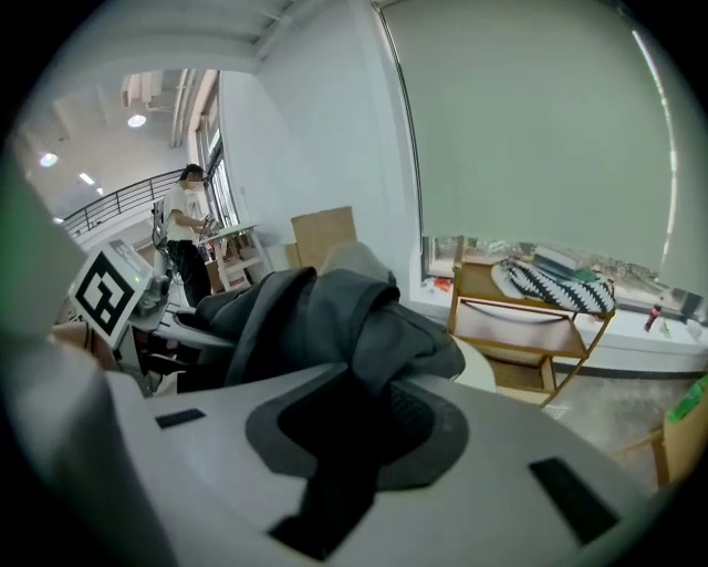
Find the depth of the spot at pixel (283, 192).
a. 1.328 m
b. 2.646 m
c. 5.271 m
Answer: a.
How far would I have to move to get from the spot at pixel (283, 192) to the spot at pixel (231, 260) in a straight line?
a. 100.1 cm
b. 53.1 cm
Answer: a.
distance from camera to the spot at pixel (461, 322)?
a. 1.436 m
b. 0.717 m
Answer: b.
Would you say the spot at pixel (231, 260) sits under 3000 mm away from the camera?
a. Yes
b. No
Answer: a.
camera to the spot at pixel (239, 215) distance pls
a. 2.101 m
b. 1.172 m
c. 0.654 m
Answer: a.
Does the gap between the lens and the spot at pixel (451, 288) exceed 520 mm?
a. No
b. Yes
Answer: b.
